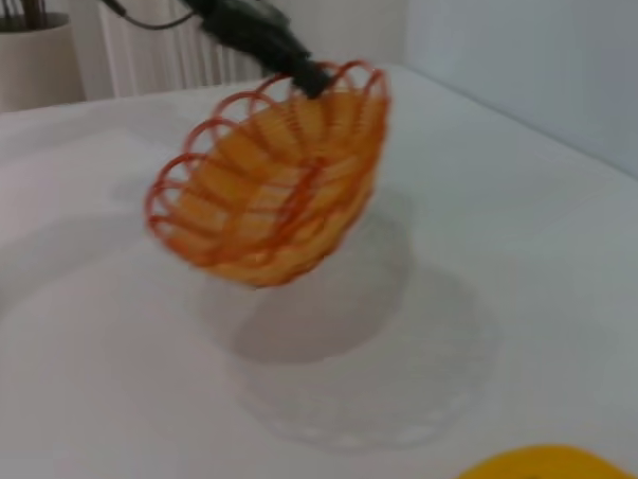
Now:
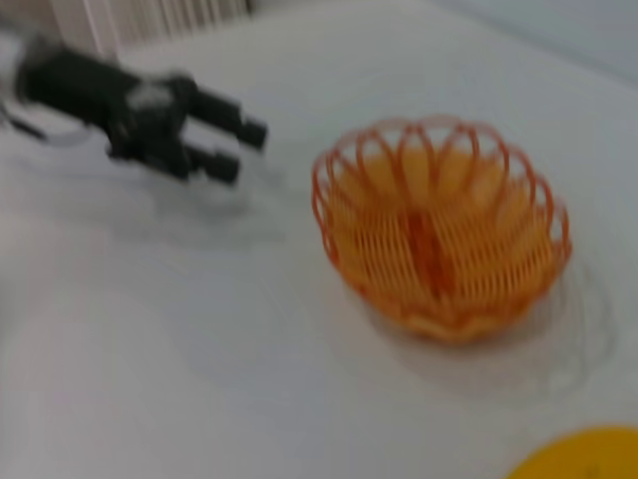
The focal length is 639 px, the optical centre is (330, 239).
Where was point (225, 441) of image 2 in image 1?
[190, 436]
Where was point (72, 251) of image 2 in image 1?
[68, 261]
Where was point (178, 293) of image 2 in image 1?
[163, 305]
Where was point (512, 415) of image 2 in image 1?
[467, 437]
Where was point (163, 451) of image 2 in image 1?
[129, 440]
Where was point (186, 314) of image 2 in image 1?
[169, 323]
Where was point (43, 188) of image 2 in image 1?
[50, 206]
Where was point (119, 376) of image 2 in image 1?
[96, 371]
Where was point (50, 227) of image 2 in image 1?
[51, 239]
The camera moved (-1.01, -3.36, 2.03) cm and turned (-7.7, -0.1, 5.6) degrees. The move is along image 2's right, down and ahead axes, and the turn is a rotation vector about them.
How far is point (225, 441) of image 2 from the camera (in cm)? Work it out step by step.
In image 1: (190, 436)
Lens distortion: small
Corrected for the turn = (190, 436) rotated by (7.7, 0.1, -5.6) degrees = (211, 357)
Parallax in y = 357 - 441 = -84 px
Pixels from centre = 357 - 239 = 118 px
Depth = (focal length × move down - pixels from centre × move ahead) / parallax = (639 × (-3.36) - 118 × 2.03) / (-84) = (-2147.04 - 239.54) / (-84) = -2386.58 / (-84) = 28.4 cm
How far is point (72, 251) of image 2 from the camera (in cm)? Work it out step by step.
In image 1: (68, 261)
Lens distortion: small
Corrected for the turn = (68, 261) rotated by (7.7, 0.1, -5.6) degrees = (68, 201)
Parallax in y = 201 - 251 = -50 px
Pixels from centre = 201 - 239 = -38 px
Depth = (focal length × move down - pixels from centre × move ahead) / parallax = (639 × (-3.36) - (-38) × 2.03) / (-50) = (-2147.04 - (-77.14)) / (-50) = -2069.9 / (-50) = 41.4 cm
